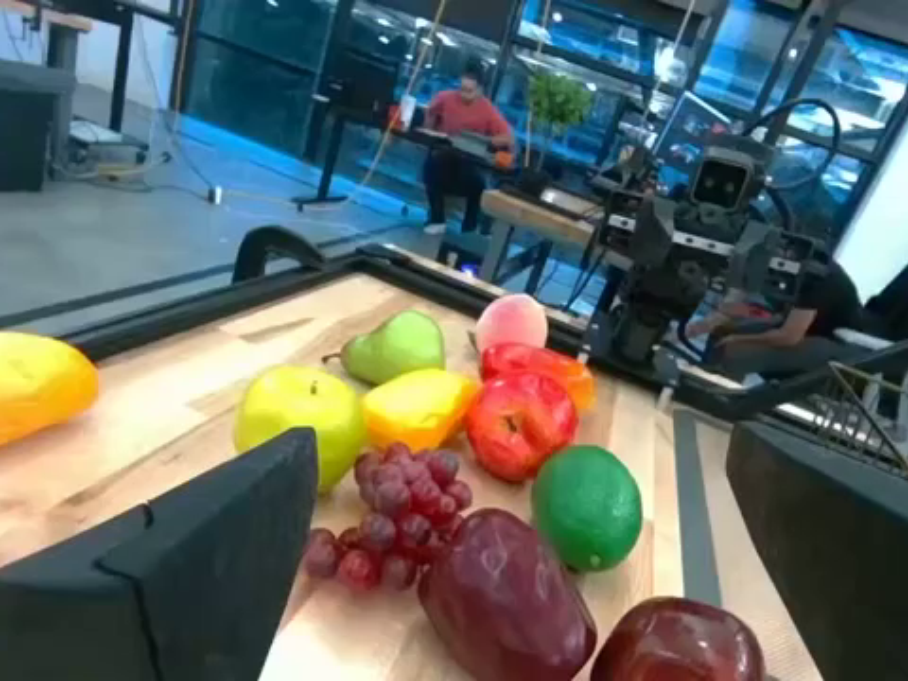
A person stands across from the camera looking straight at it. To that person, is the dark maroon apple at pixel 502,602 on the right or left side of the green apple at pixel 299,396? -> left
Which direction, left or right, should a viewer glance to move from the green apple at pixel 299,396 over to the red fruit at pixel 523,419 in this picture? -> right
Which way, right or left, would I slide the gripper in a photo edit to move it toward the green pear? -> left
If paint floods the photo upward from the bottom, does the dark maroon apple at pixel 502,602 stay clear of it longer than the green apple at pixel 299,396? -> no
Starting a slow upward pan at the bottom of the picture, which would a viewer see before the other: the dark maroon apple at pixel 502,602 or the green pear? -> the dark maroon apple
